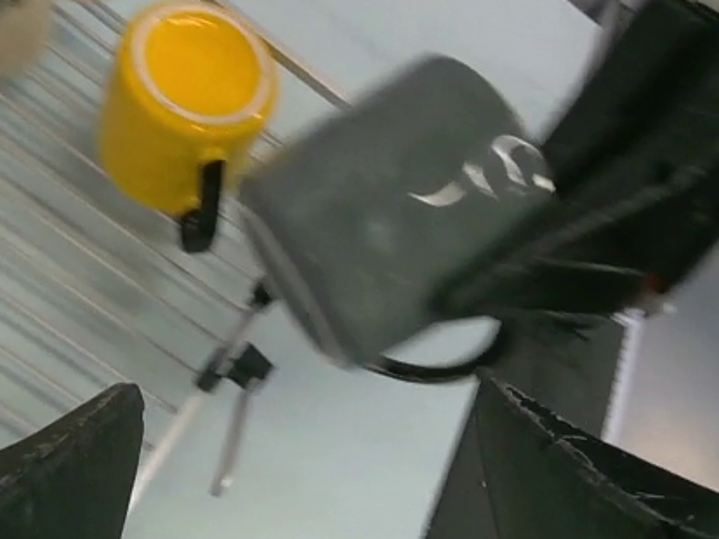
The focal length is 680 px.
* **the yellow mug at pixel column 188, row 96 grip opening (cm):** 7.7
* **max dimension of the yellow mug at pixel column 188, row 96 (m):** 0.112
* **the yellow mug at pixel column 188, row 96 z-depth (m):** 0.331
